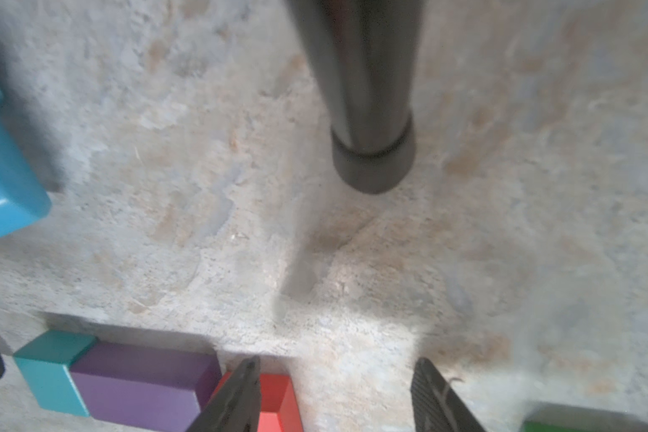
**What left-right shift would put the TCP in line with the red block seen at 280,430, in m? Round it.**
Left: 0.02 m

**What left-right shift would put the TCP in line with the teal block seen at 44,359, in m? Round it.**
Left: 0.12 m

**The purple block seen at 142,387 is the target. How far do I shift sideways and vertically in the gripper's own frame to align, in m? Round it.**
Left: 0.08 m; down: 0.02 m

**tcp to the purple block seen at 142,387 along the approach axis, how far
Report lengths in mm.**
7 mm

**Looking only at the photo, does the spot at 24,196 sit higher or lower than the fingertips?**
Higher

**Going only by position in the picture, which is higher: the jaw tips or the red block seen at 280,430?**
The jaw tips

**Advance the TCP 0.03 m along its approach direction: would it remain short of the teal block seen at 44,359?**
No

